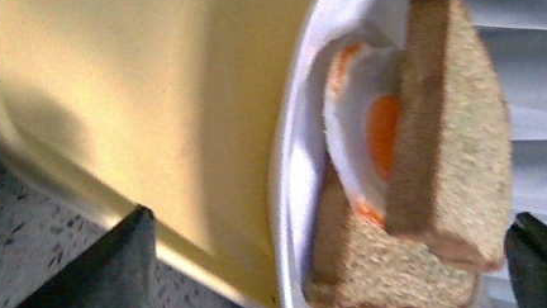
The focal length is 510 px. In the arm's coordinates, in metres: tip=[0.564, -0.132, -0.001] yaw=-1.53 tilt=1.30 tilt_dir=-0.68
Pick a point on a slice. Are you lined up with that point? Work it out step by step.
Slice: pixel (450, 183)
Going straight down, the gripper lands at: (85, 229)
Gap right in the image ≈ 0.113 m
Gap up in the image ≈ 0.025 m
Image right, in the arm's axes = (cos(yaw), sin(yaw)) = (cos(-1.53), sin(-1.53)) = (0.041, -0.999)
Image up, in the arm's axes = (-sin(yaw), cos(yaw)) = (0.999, 0.041)
Move = gap right × image right + gap up × image up = 0.113 × (0.041, -0.999) + 0.025 × (0.999, 0.041) = (0.030, -0.112) m
New position = tip + move = (0.564, -0.132) + (0.030, -0.112) = (0.594, -0.244) m
Length of the move = √(0.030² + (-0.112)²) = 0.116 m
Lined up (within 0.02 m)? 0.116 ≥ 0.02, so no
